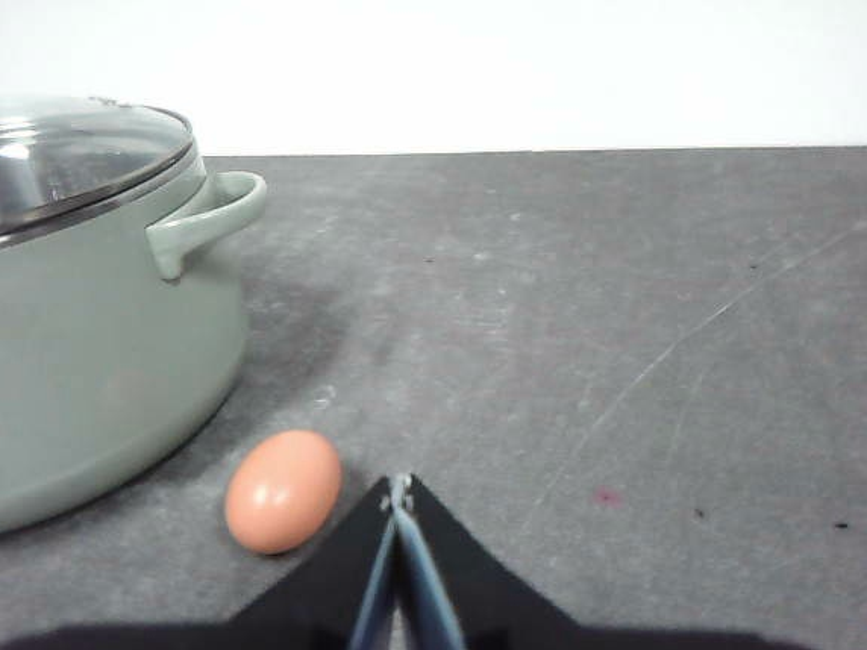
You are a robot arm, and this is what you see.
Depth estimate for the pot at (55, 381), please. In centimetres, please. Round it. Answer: 27 cm
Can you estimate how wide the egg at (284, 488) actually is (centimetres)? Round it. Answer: 6 cm
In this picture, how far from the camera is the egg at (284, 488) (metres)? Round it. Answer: 0.28 m
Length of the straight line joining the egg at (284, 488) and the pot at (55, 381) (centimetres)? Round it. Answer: 10 cm
